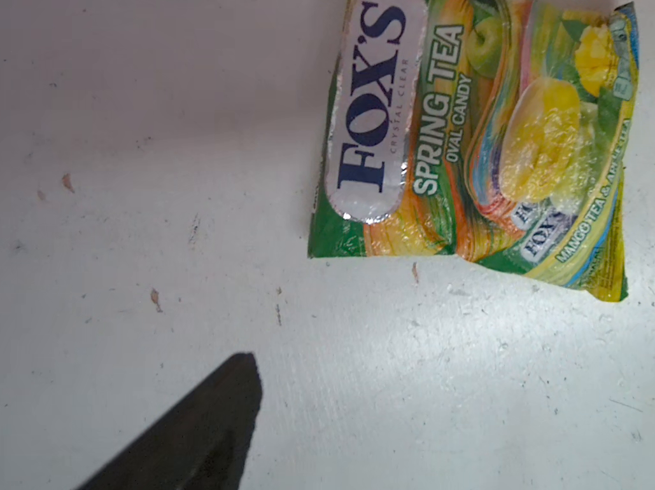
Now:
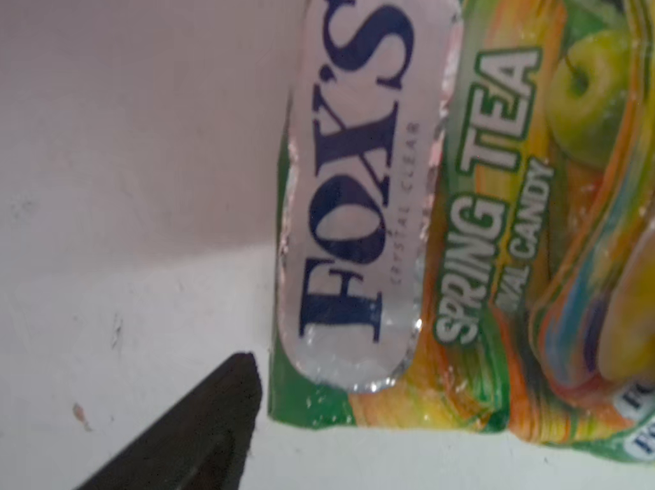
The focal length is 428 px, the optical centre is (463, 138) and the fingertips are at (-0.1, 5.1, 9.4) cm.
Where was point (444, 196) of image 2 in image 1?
[420, 94]
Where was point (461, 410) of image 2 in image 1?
[429, 238]
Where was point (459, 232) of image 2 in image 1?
[427, 114]
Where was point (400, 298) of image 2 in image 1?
[394, 161]
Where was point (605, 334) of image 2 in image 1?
[502, 165]
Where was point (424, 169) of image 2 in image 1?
[410, 82]
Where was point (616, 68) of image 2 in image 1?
[496, 33]
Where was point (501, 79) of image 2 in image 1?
[445, 38]
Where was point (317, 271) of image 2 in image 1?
[348, 151]
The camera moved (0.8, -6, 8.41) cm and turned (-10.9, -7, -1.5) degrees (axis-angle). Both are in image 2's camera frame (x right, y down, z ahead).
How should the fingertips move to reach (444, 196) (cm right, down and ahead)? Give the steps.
In image 1: (420, 94)
Lens distortion: small
With the camera's turn undone = (420, 94) rotated by (10.9, 7, 1.5) degrees = (474, 9)
Disparity in y = 9 - 196 = -187 px
Pixels from centre = 9 - 138 = -129 px
Depth = (focal length * move down - pixels from centre * move ahead) / disparity = (428 * (-6) - (-129) * 8.41) / (-187) = (-2568 - (-1084.89)) / (-187) = -1483.11 / (-187) = 7.9 cm
Right of the camera = (x - centre x) * depth / focal length = (444 - 463) * 7.9 / 428 = -0.4 cm
Down from the camera = (y - centre y) * depth / focal length = (196 - 138) * 7.9 / 428 = 1.1 cm
From the fingertips = (right, down, depth) - fingertips = (-0.4, 1.1, 7.9) - (-0.1, 5.1, 9.4) = (-0.3, -4.0, -1.5) cm
Would closing now pinch that exact spot? no
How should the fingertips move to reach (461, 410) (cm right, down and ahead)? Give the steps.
In image 1: (429, 238)
Lens distortion: small
With the camera's turn undone = (429, 238) rotated by (10.9, 7, 1.5) degrees = (480, 154)
Disparity in y = 154 - 410 = -256 px
Pixels from centre = 154 - 138 = 16 px
Depth = (focal length * move down - pixels from centre * move ahead) / disparity = (428 * (-6) - 16 * 8.41) / (-256) = (-2568 - 134.56) / (-256) = -2702.56 / (-256) = 10.6 cm
Right of the camera ~ 0.0 cm
Down from the camera ~ 6.4 cm
From the fingertips = (right, down, depth) - fingertips = (0.0, 6.4, 10.6) - (-0.1, 5.1, 9.4) = (0.1, 1.3, 1.2) cm
Would closing now pinch that exact spot? maybe
